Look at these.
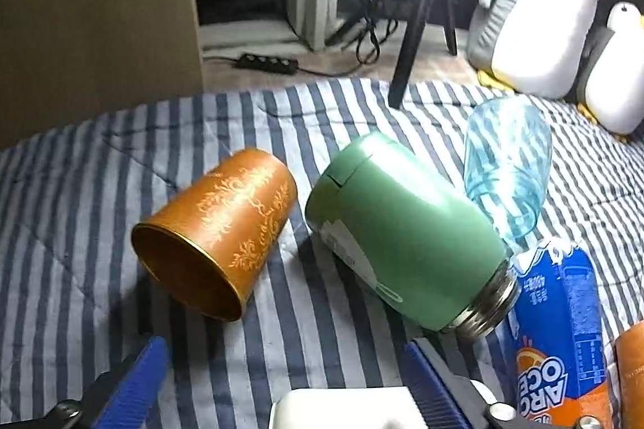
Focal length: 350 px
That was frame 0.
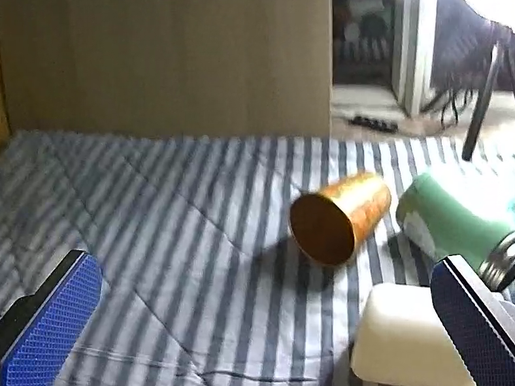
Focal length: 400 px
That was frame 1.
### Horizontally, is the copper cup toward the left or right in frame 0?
Left.

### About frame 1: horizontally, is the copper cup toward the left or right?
Right.

